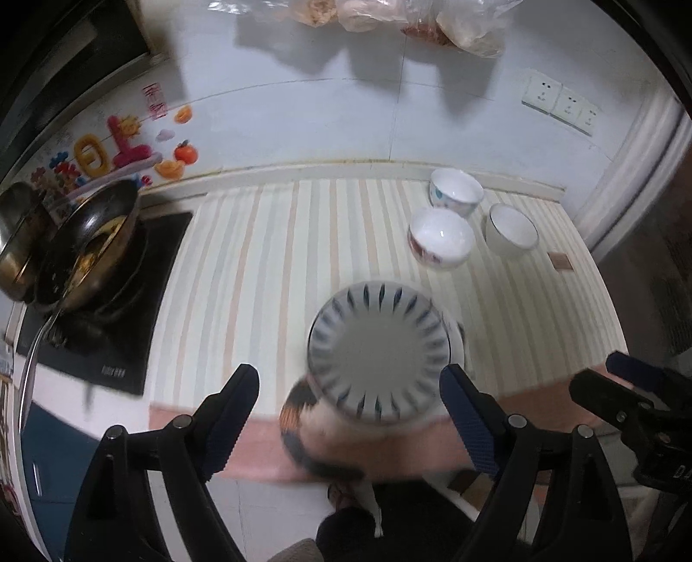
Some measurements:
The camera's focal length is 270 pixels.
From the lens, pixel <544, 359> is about 0.353 m away.
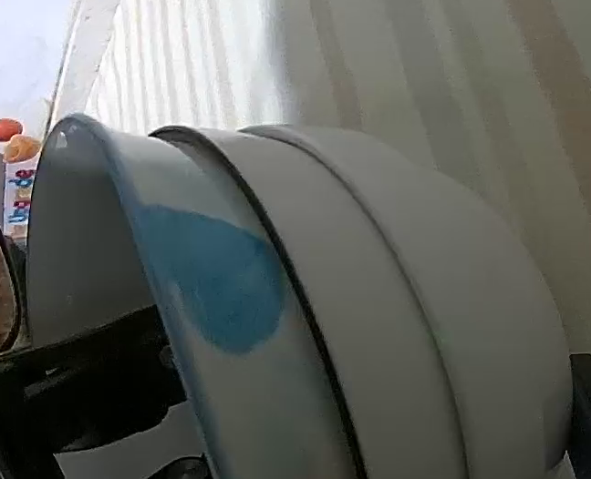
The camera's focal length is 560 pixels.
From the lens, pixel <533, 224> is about 0.136 m away.
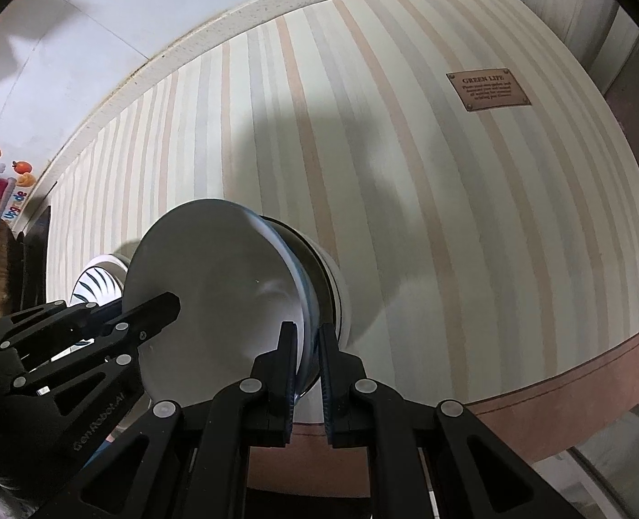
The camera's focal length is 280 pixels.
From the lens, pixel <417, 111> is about 0.206 m away.
